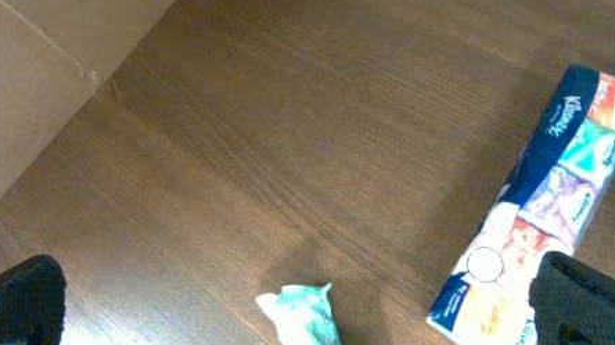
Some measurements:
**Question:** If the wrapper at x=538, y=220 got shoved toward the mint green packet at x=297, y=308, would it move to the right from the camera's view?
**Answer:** no

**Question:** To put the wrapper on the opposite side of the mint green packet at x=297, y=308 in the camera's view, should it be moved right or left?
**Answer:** left

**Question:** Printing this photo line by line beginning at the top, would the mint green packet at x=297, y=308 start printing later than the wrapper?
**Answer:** yes

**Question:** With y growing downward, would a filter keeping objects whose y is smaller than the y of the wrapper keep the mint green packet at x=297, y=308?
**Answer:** no

